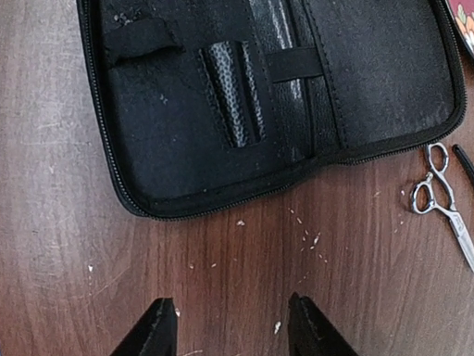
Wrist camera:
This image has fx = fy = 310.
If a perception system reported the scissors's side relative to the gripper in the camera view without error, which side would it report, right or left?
right
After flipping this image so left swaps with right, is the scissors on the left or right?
left
